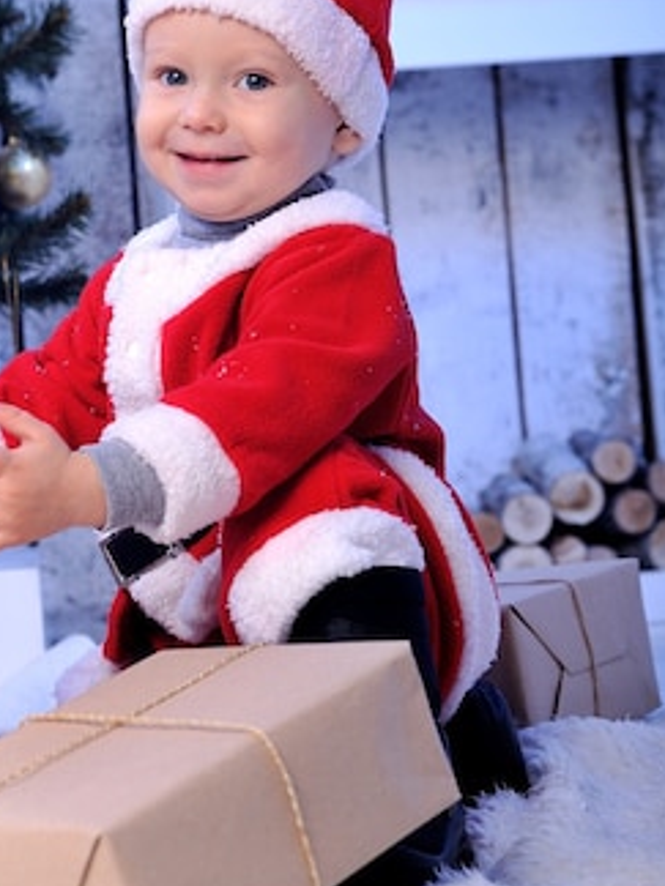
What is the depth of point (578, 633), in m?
1.641
